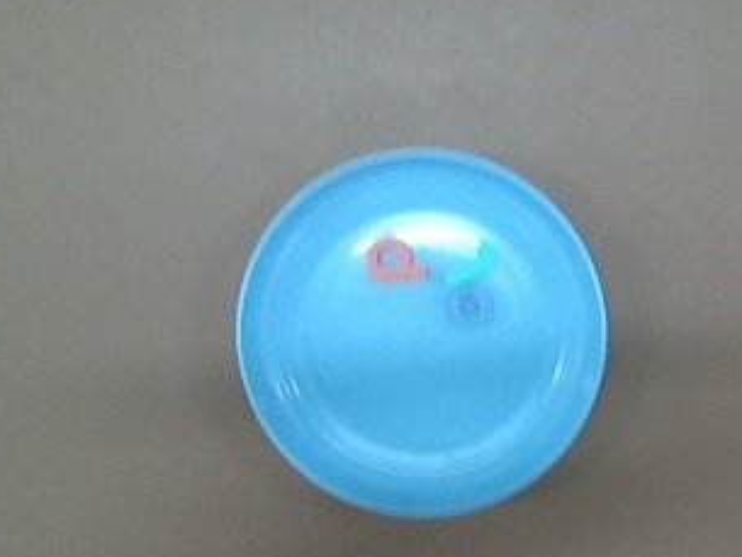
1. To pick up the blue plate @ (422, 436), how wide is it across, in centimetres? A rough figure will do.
Probably around 20 centimetres.
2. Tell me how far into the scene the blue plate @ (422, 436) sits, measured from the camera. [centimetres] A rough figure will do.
Depth: 53 centimetres.
